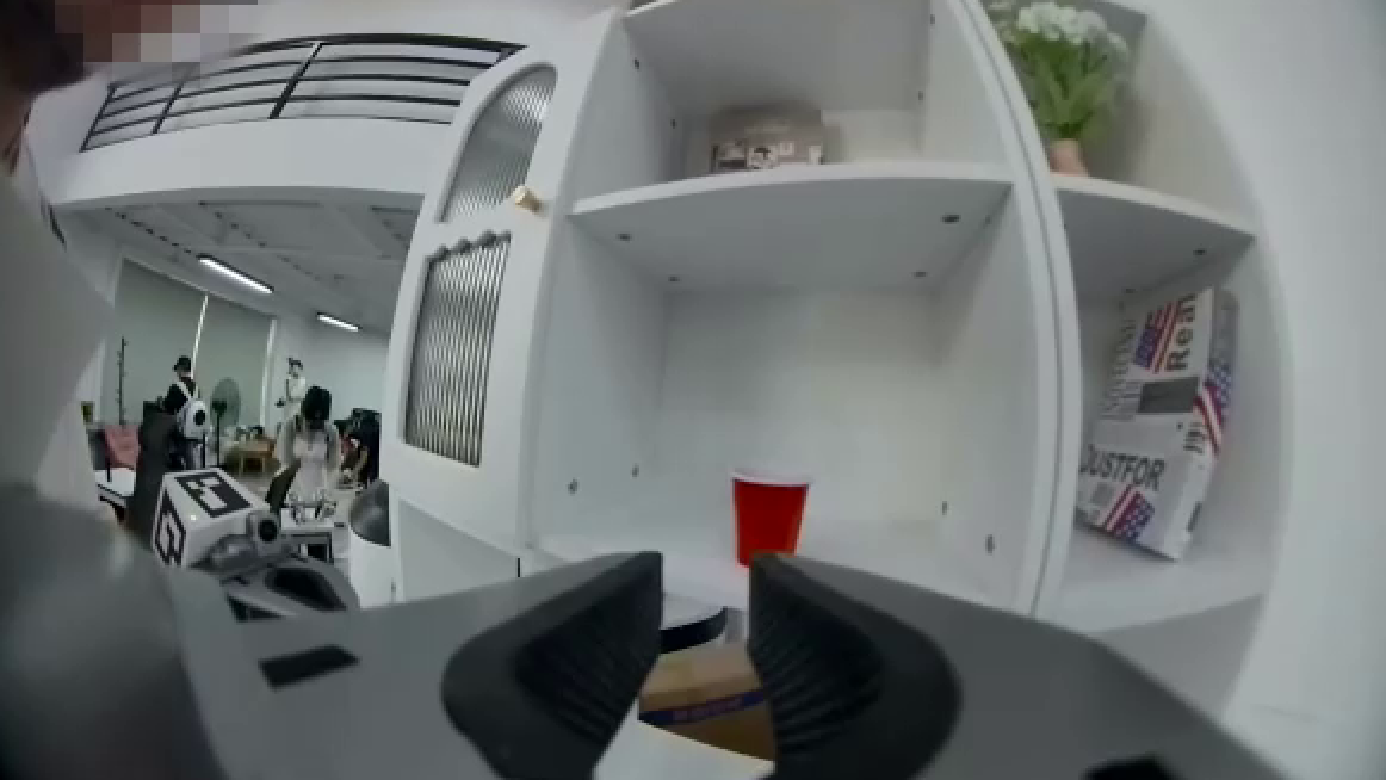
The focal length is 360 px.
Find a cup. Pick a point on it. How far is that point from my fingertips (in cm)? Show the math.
Where the fingertips would meet: at (687, 537), depth: about 10.7 cm
Cup: at (771, 518), depth: about 26.6 cm
Forward = object depth - fingertip depth = 26.6 - 10.7 = 15.9 cm
Right of the fingertips: about 5.5 cm
Down from the fingertips: about 6.5 cm
Distance = sqrt(forward^2 + right^2 + down^2) = sqrt(15.9^2 + 5.5^2 + 6.5^2) = 18.0 cm
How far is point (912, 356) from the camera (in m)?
0.43
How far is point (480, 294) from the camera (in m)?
0.35
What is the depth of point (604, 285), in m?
0.40
